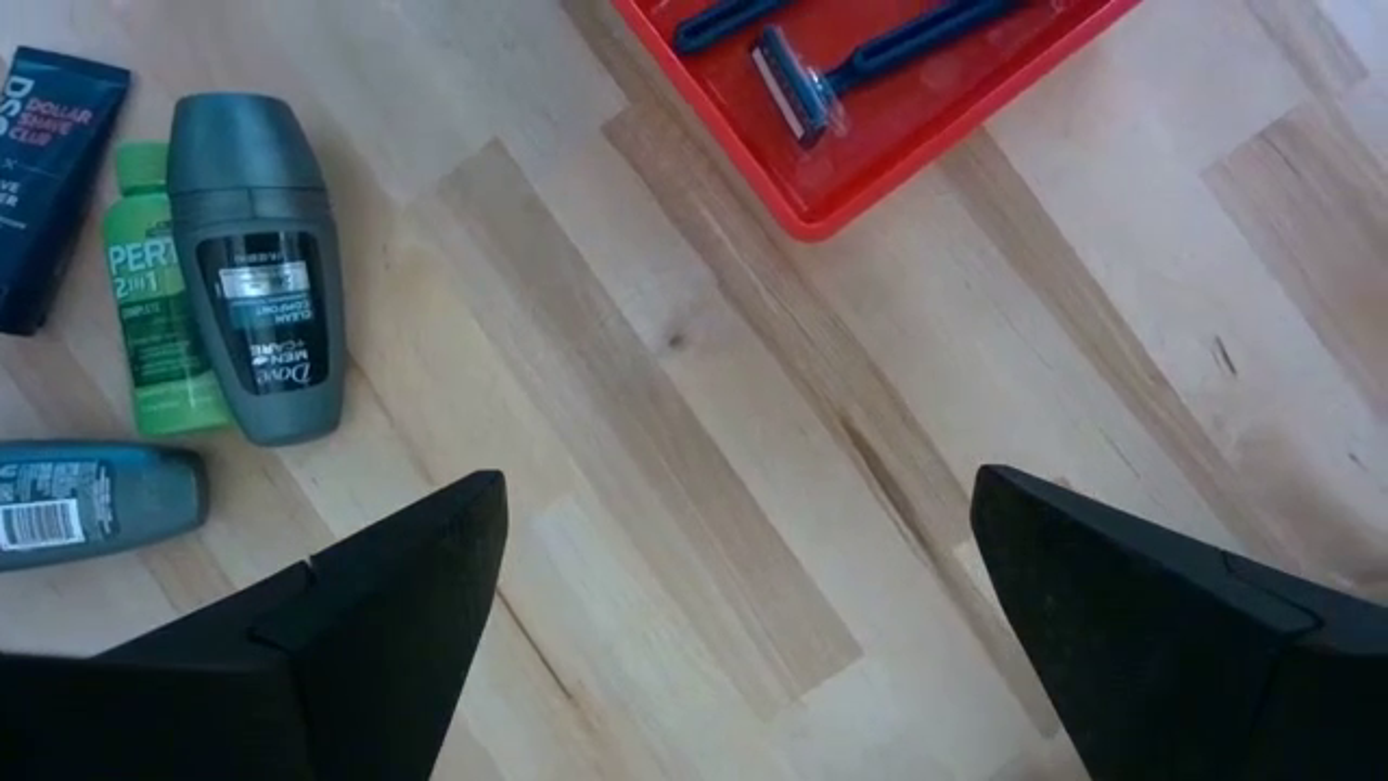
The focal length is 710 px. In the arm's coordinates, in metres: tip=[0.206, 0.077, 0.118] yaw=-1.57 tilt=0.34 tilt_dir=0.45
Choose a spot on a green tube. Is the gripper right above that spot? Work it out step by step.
Green tube: at (144, 326)
Spot straight below the gripper: (785, 427)
Error right in the picture ≈ -0.208 m
Error up in the picture ≈ 0.032 m
Picture right, in the arm's axes = (cos(yaw), sin(yaw)) = (cos(-1.57), sin(-1.57)) = (0.001, -1.000)
Picture up, in the arm's axes = (-sin(yaw), cos(yaw)) = (1.000, 0.001)
Move = error right × picture right + error up × picture up = -0.208 × (0.001, -1.000) + 0.032 × (1.000, 0.001) = (0.032, 0.208) m
Target = tip + move = (0.206, 0.077) + (0.032, 0.208) = (0.238, 0.285) m
Distance to move = √(0.032² + 0.208²) = 0.210 m
Lined up (within 0.02 m)? 0.210 ≥ 0.02, so no
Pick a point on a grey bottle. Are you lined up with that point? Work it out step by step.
Grey bottle: at (256, 259)
Spot straight below the gripper: (785, 427)
Error right in the picture ≈ -0.159 m
Error up in the picture ≈ 0.052 m
Picture right, in the arm's axes = (cos(yaw), sin(yaw)) = (cos(-1.57), sin(-1.57)) = (0.001, -1.000)
Picture up, in the arm's axes = (-sin(yaw), cos(yaw)) = (1.000, 0.001)
Move = error right × picture right + error up × picture up = -0.159 × (0.001, -1.000) + 0.052 × (1.000, 0.001) = (0.052, 0.159) m
Target = tip + move = (0.206, 0.077) + (0.052, 0.159) = (0.258, 0.236) m
Distance to move = √(0.052² + 0.159²) = 0.167 m
Lined up (within 0.02 m)? 0.167 ≥ 0.02, so no
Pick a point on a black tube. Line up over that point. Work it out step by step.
Black tube: at (44, 126)
Spot straight below the gripper: (785, 427)
Error right in the picture ≈ -0.259 m
Error up in the picture ≈ 0.103 m
Picture right, in the arm's axes = (cos(yaw), sin(yaw)) = (cos(-1.57), sin(-1.57)) = (0.001, -1.000)
Picture up, in the arm's axes = (-sin(yaw), cos(yaw)) = (1.000, 0.001)
Move = error right × picture right + error up × picture up = -0.259 × (0.001, -1.000) + 0.103 × (1.000, 0.001) = (0.103, 0.259) m
Target = tip + move = (0.206, 0.077) + (0.103, 0.259) = (0.309, 0.336) m
Distance to move = √(0.103² + 0.259²) = 0.279 m
Already lined up (within 0.02 m)? 0.279 ≥ 0.02, so no
